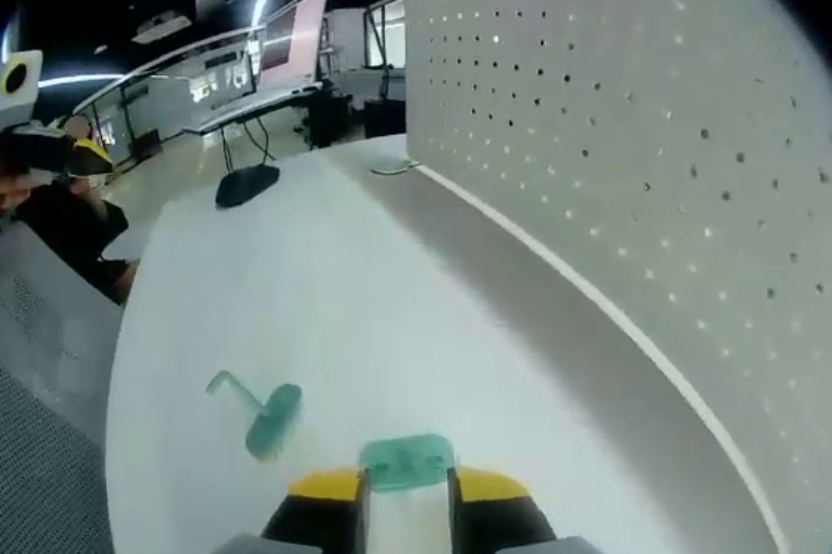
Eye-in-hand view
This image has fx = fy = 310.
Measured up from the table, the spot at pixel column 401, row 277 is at 0.0 cm.
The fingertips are 1.9 cm off the table.
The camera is 15.1 cm above the table.
